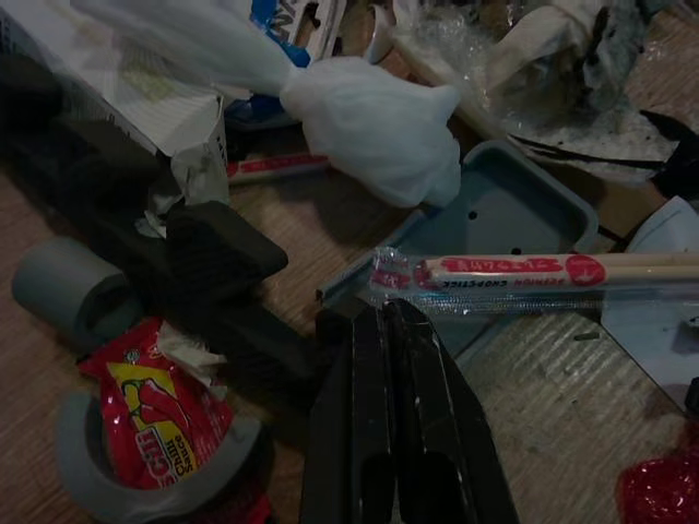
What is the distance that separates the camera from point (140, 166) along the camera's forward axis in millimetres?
144

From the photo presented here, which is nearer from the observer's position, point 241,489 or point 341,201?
point 241,489

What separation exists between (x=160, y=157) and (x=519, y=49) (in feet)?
0.417

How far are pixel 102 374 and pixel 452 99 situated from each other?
5.56 inches

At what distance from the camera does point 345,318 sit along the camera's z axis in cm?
12.4

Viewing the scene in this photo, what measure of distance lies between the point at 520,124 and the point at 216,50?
0.106 m

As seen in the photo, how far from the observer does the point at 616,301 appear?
141mm

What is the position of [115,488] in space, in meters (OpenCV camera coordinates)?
(-0.067, 0.064, 0.125)

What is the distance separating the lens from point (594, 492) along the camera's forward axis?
0.128 m

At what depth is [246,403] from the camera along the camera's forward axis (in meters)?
0.141

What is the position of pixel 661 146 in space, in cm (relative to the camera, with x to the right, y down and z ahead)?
(9.8, -3.6, 14.1)

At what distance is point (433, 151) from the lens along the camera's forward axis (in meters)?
0.141

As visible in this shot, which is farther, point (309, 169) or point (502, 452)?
point (309, 169)

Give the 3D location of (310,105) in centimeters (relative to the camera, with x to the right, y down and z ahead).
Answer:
(-1.4, -4.9, 14.0)

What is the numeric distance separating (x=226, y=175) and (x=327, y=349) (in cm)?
7.3

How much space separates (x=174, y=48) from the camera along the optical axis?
0.483 feet

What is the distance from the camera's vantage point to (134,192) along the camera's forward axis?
0.485 ft

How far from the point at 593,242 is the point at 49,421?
19.2 centimetres

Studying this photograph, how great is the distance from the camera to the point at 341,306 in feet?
0.427

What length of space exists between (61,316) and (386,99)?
0.387 ft
